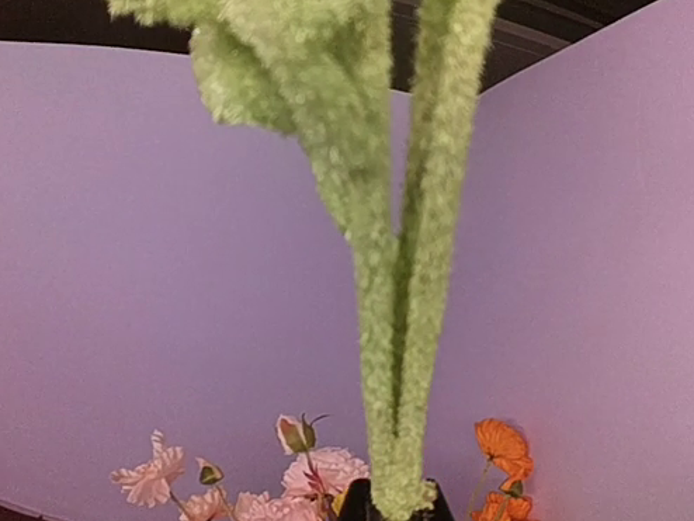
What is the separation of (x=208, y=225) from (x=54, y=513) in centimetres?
72.0

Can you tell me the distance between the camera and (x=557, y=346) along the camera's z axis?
0.40m

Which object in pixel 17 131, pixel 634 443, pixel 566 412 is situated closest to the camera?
pixel 634 443

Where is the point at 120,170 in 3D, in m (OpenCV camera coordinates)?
(-0.389, -0.149, 0.743)

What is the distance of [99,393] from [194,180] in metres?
0.43

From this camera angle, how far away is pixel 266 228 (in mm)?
777

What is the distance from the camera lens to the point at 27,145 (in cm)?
71.8

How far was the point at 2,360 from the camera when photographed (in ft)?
2.47

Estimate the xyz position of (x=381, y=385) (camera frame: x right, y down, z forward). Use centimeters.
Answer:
(0.5, 1.7, 6.5)

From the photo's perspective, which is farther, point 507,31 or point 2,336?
point 507,31

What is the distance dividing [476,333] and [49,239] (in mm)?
725

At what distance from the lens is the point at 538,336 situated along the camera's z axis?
0.43m

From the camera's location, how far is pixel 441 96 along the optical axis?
5.0 cm

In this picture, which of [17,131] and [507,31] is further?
[507,31]

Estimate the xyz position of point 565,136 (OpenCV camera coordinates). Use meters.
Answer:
(0.218, -0.124, 0.432)

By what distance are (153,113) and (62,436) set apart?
24.90 inches

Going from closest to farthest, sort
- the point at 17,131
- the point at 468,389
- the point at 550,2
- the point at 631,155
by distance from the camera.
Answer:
the point at 631,155, the point at 468,389, the point at 17,131, the point at 550,2

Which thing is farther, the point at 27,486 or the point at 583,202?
the point at 27,486

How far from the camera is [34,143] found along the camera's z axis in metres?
0.72

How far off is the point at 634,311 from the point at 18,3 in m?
4.10

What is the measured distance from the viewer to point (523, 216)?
504 millimetres

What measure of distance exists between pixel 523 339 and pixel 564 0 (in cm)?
332.8

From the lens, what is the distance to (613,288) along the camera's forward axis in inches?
12.94
